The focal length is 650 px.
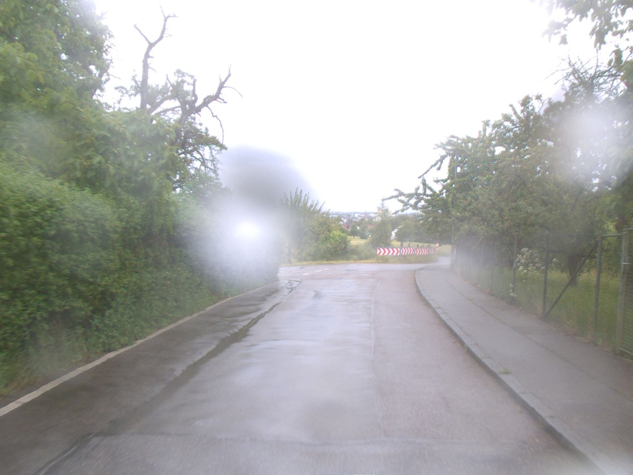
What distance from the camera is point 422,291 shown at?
18218mm

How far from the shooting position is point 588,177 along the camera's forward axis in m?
9.62

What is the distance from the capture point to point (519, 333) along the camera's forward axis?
9.79 metres

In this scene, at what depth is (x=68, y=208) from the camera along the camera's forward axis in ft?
22.1

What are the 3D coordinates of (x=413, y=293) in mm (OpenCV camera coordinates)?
(2744, 1499, 18295)

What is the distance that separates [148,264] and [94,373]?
2.62m

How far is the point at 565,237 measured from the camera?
1713 cm

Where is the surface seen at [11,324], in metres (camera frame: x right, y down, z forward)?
(-2.89, 0.78, 6.25)

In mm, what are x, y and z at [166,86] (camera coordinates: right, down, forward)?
(-5185, -4976, 22657)

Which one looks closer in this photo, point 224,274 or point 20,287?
point 20,287

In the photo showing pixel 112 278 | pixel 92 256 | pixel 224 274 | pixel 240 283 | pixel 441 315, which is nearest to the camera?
pixel 92 256

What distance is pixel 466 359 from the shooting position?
836cm

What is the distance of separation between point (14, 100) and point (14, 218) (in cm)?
386

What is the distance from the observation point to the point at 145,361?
7.71 m

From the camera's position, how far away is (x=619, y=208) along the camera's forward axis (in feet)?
27.6

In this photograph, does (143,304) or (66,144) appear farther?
(143,304)

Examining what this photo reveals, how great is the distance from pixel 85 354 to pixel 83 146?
2.53 m

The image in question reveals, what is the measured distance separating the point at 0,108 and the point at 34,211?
14.1 feet

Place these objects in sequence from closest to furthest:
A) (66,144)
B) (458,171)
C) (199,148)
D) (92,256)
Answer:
1. (92,256)
2. (66,144)
3. (199,148)
4. (458,171)

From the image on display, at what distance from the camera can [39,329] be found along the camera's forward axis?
6995mm

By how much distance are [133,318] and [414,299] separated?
893 cm

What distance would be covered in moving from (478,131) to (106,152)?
92.6 feet
